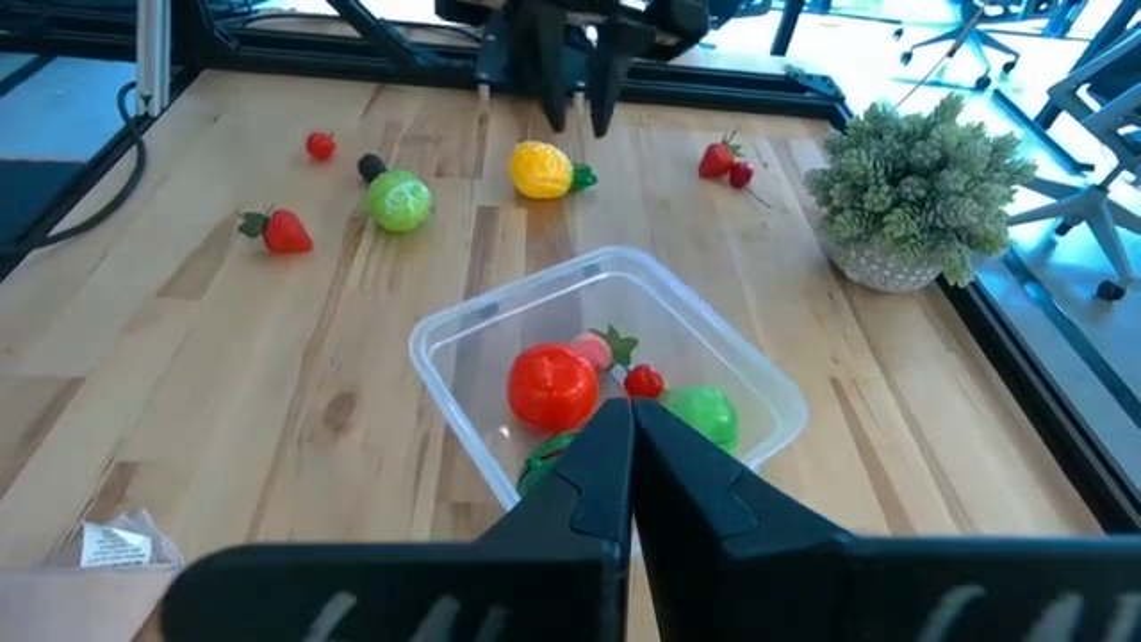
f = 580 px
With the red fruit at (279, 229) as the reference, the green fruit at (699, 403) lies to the right in the picture.
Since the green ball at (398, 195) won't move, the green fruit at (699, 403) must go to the left in the image to meet it.
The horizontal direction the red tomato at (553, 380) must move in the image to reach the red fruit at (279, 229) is left.
